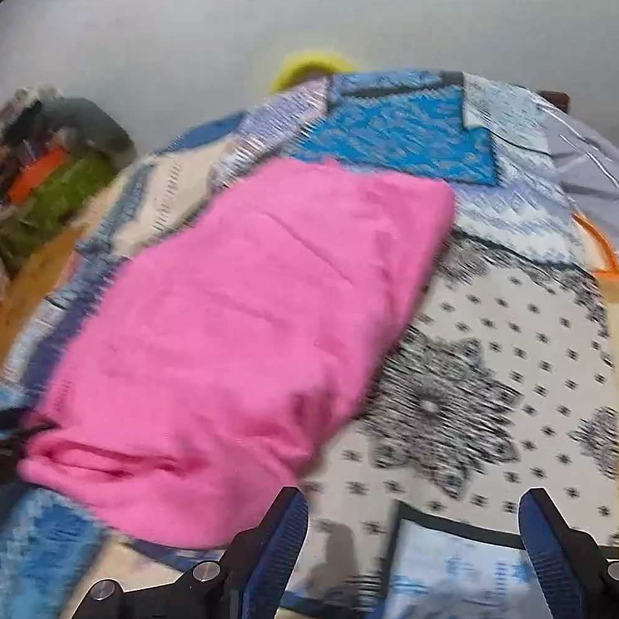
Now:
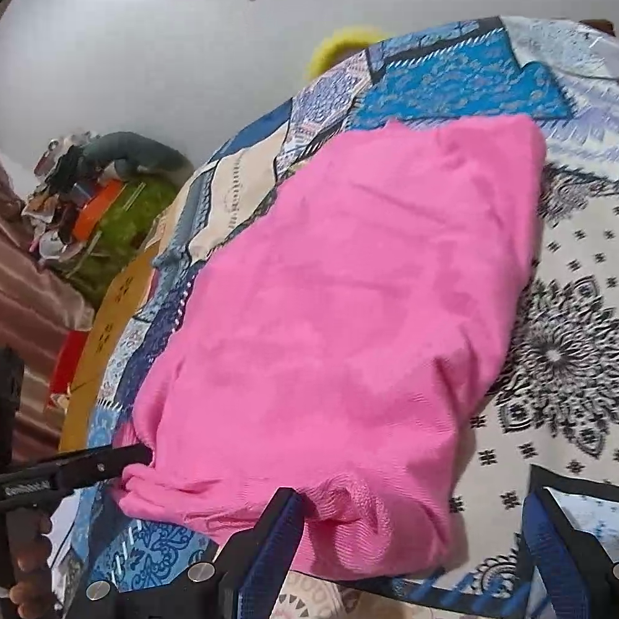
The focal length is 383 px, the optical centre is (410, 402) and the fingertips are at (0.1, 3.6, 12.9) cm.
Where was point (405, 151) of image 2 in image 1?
[326, 192]
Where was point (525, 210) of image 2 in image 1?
[414, 271]
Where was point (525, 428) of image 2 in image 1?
[391, 466]
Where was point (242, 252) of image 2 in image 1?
[159, 256]
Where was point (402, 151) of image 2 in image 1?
[324, 191]
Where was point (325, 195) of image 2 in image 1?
[242, 218]
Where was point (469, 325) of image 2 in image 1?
[337, 367]
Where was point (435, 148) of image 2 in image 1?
[354, 195]
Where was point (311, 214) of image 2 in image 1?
[224, 233]
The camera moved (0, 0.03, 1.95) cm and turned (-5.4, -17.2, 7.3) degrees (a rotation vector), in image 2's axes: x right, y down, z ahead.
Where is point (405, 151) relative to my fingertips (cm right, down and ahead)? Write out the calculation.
Match in image 1: (326, 192)
Lens distortion: too large to triangulate
Depth ≈ 22.6 cm
Right of the camera ≈ -0.4 cm
Down from the camera ≈ -17.5 cm
From the fingertips = (right, down, depth) - fingertips = (-0.4, -17.5, 22.6) - (0.1, 3.6, 12.9) = (-0.5, -21.1, 9.7) cm
Between the fingers? no
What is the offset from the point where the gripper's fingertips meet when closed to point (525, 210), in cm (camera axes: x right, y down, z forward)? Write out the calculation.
Match in image 1: (414, 271)
Lens distortion: noticeable, but triangulation still works here
Corrected for the turn = (414, 271) rotated by (5.4, 17.2, -7.3) degrees = (514, 215)
Shift in x = 514 - 525 = -11 px
Pixels from centre = 514 - 410 = 104 px
Depth = (focal length × move right - pixels from centre × move ahead) / shift = (383 × 0 - 104 × 1.95) / (-11) = (0 - 202.8) / (-11) = -202.8 / (-11) = 18.4 cm
Right of the camera ≈ 6.3 cm
Down from the camera ≈ -10.5 cm
From the fingertips = (right, down, depth) - fingertips = (6.3, -10.5, 18.4) - (0.1, 3.6, 12.9) = (6.2, -14.1, 5.5) cm
Between the fingers? no
